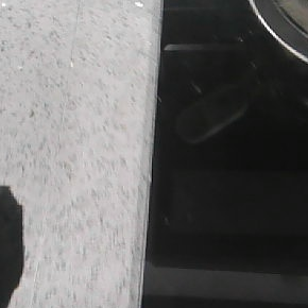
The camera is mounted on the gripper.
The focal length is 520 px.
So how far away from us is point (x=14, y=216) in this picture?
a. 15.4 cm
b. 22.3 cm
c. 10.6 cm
c
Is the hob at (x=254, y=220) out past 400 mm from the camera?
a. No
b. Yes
a
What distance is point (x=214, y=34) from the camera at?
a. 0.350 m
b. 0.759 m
a
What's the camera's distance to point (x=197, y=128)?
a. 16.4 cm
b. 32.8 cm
b
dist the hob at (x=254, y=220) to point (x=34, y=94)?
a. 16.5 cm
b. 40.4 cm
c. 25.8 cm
a
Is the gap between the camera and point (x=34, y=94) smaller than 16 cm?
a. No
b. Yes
a
